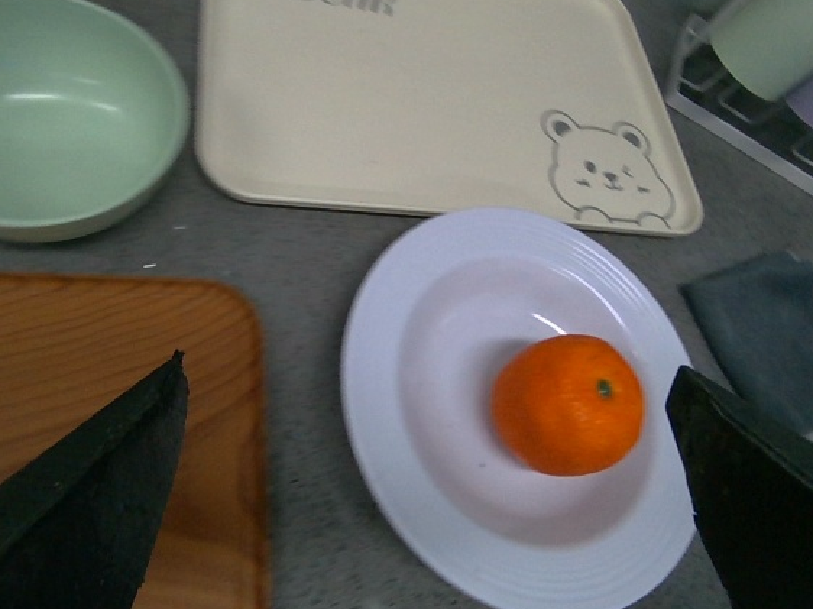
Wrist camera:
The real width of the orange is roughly 2.9 inches.
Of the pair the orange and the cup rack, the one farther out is the cup rack.
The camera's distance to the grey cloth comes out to 16.5 inches.
